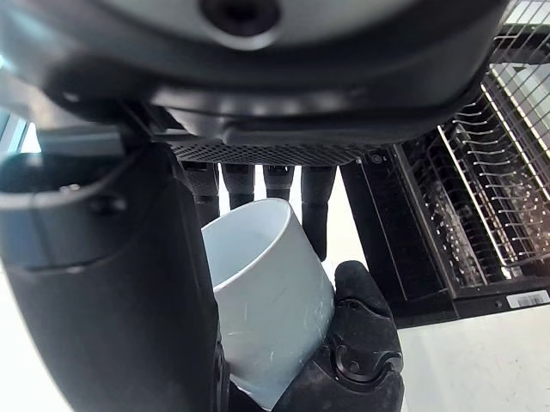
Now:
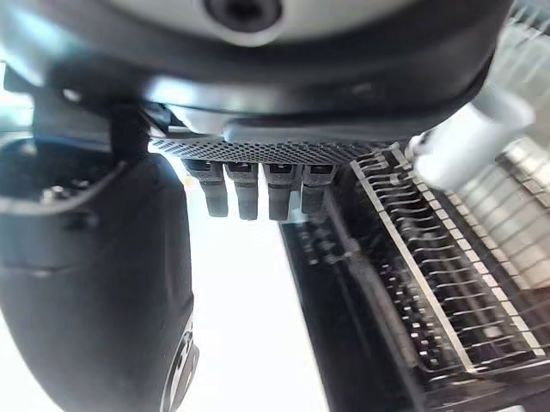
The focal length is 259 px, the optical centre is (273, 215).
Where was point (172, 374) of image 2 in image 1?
on the gripper
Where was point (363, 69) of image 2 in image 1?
on the gripper
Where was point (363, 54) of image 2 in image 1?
on the gripper
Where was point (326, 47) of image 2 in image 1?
on the gripper
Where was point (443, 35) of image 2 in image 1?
on the gripper
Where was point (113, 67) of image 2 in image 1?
on the gripper
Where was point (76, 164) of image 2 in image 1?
on the gripper
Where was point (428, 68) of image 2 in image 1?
on the gripper
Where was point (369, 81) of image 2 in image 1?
on the gripper
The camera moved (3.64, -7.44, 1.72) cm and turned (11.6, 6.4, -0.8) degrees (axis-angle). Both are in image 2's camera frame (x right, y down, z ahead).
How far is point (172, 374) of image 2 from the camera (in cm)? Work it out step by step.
In image 1: it moves with the camera, so can't triangulate
Estimated depth ≈ 7.4 cm
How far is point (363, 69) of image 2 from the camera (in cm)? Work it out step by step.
In image 1: it moves with the camera, so can't triangulate
Estimated depth ≈ 4.7 cm
